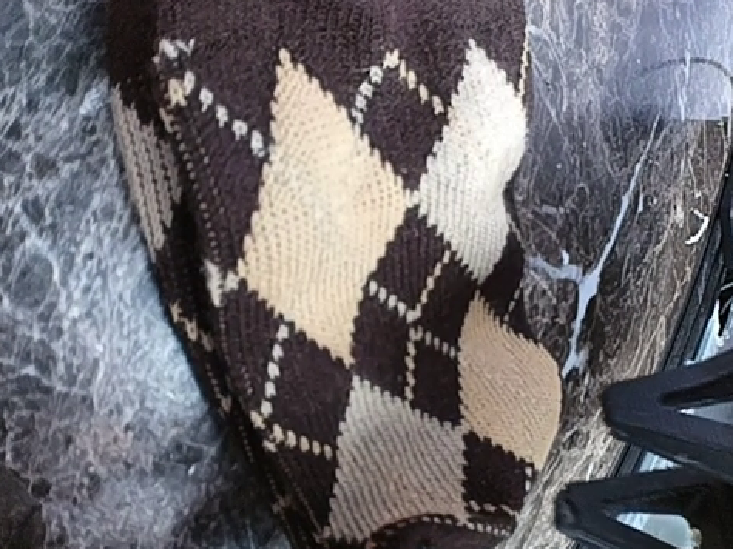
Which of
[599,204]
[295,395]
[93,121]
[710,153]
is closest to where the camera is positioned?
[93,121]

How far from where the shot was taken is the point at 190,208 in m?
0.071

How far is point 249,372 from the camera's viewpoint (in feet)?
0.270

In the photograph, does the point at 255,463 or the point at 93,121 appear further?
the point at 255,463

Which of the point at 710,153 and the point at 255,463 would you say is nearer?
the point at 255,463

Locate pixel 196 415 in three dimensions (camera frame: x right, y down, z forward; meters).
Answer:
(-0.030, 0.024, 0.087)

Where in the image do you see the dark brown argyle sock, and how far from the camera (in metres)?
[372,230], 0.089 metres

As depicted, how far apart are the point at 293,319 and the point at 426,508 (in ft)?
0.161

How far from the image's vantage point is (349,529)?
0.305 ft

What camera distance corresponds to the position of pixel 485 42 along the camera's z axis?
0.091 metres

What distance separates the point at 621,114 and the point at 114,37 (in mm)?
177

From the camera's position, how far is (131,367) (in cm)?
7.8

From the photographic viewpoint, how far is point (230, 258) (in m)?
0.074

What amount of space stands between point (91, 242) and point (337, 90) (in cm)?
4.3

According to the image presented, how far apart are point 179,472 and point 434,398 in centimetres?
5.5

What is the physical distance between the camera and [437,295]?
10.8 centimetres

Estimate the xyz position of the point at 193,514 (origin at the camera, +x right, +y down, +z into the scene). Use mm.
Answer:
(-33, 44, 89)

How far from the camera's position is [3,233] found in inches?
2.47
